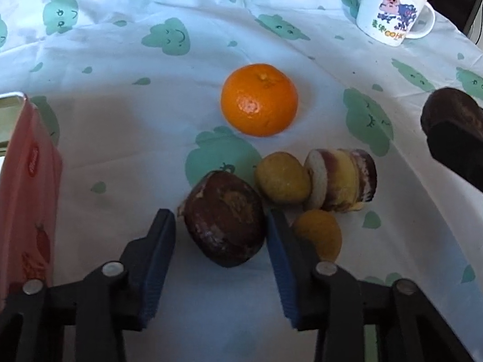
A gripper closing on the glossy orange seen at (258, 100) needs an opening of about 4.6 centimetres.
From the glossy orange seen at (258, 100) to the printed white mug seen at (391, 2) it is 27.2 centimetres.
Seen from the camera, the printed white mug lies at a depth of 26.2 centimetres.
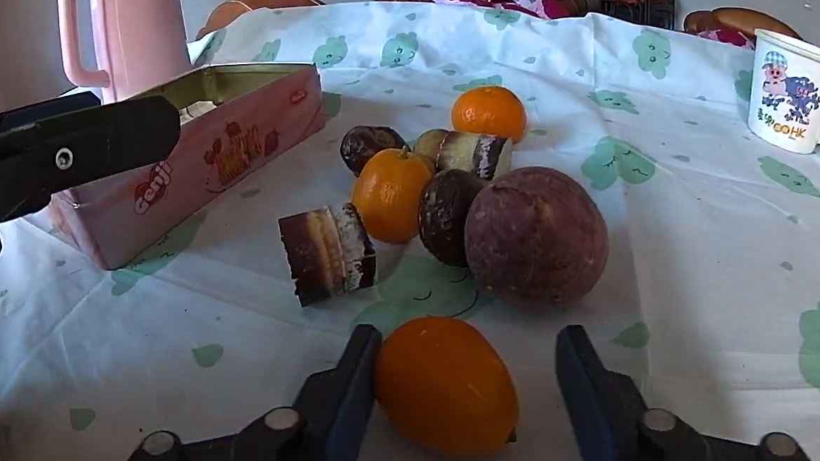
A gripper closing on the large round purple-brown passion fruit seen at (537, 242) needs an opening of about 4.8 centimetres.
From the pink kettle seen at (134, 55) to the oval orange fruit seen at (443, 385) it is 56.0 centimetres.
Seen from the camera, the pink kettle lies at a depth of 38.9 centimetres.
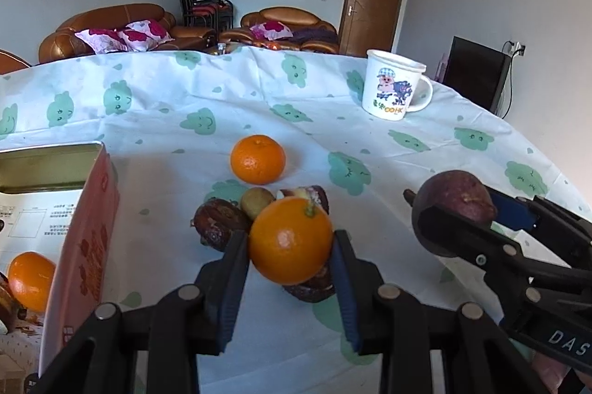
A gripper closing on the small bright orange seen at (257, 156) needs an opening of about 4.6 centimetres.
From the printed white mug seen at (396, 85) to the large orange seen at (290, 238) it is 36.6 centimetres.
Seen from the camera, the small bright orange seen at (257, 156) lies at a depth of 23.2 centimetres.
